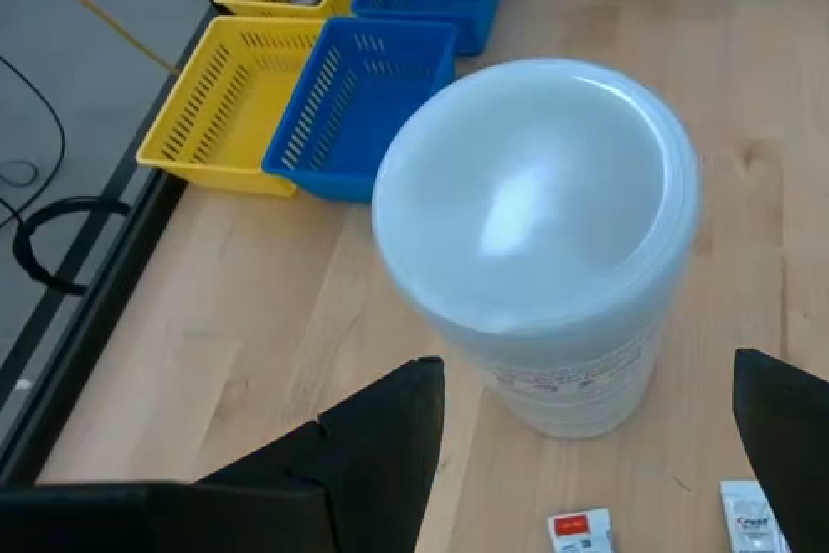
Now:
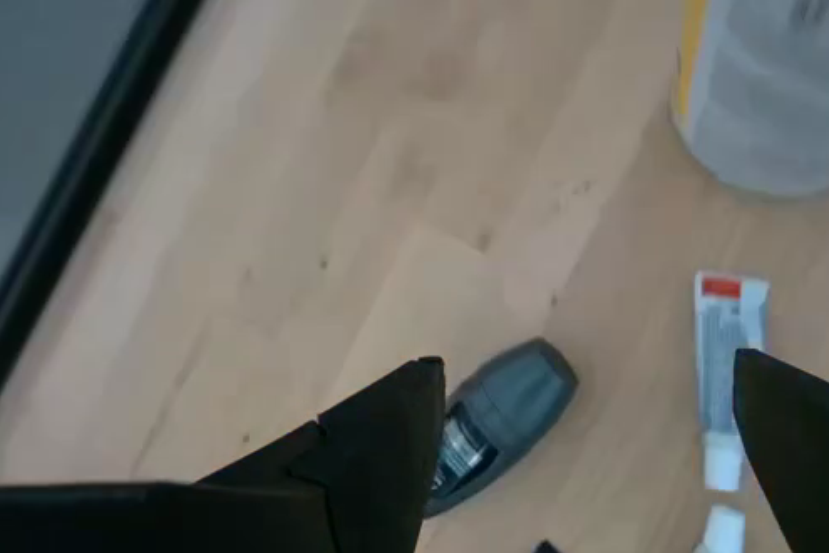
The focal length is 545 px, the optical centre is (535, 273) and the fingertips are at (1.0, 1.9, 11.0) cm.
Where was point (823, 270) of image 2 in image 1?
[644, 484]
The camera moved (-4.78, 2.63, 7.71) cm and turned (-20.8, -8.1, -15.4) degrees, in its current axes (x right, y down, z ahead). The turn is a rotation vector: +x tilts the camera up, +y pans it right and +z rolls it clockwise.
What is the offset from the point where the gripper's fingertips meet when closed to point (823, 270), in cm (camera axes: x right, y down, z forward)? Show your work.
In image 1: (644, 484)
Lens distortion: small
With the camera's turn undone = (644, 484) rotated by (20.8, 8.1, 15.4) degrees = (683, 312)
Parallax in x = 683 - 823 = -140 px
Pixels from centre = 683 - 535 = 148 px
Depth = (focal length * move right - pixels from centre * move ahead) / parallax = (545 * (-4.78) - 148 * 7.71) / (-140) = (-2605.1 - 1141.08) / (-140) = -3746.18 / (-140) = 26.8 cm
Right of the camera = (x - centre x) * depth / focal length = (823 - 535) * 26.8 / 545 = 14.2 cm
Down from the camera = (y - centre y) * depth / focal length = (270 - 273) * 26.8 / 545 = -0.1 cm
From the fingertips = (right, down, depth) - fingertips = (14.2, -0.1, 26.8) - (1.0, 1.9, 11.0) = (13.2, -2.0, 15.8) cm
Between the fingers? no
